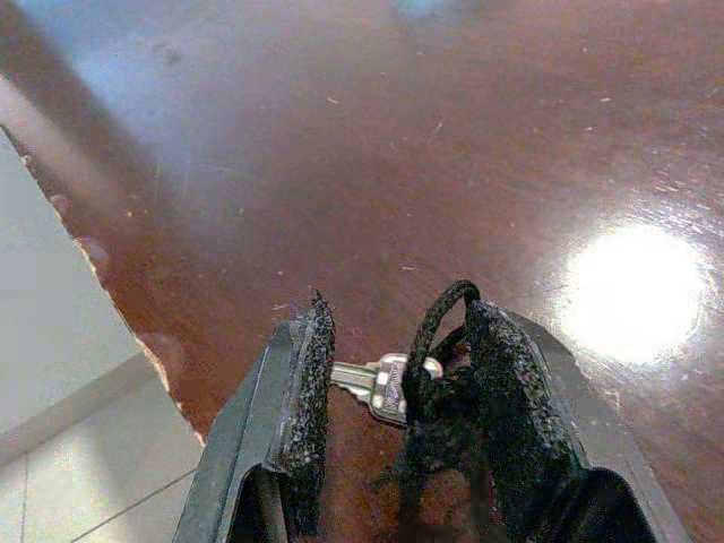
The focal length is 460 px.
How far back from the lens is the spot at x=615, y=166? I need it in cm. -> 15 centimeters
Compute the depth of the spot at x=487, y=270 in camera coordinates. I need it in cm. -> 14 centimeters
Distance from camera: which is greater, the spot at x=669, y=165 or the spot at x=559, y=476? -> the spot at x=669, y=165
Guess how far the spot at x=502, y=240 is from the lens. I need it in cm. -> 15 centimeters
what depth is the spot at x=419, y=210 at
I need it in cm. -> 17 centimeters
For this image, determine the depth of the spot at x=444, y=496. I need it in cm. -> 11 centimeters
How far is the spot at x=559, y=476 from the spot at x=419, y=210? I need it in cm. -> 11 centimeters
